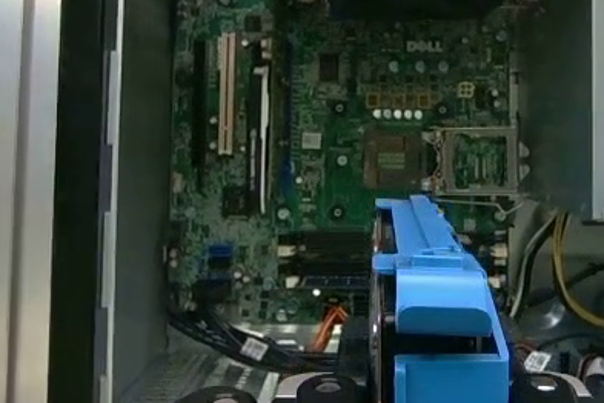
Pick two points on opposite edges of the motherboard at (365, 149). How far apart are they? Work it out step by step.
Actual span ≈ 24.6 cm
Endpoints: (173, 143), (518, 155)
Span in pixels = √((518 - 173)² + (155 - 143)²) = 345 px
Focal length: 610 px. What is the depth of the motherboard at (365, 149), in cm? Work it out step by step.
Distance = focal length · actual span / span in pixels = 610 · 24.6 / 345 = 43.5 cm
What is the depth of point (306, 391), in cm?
11.1
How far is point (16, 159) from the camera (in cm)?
45.1
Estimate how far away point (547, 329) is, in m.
0.443
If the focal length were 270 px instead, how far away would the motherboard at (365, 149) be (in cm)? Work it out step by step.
Distance = focal length · actual span / span in pixels = 270 · 24.6 / 345 = 19.3 cm
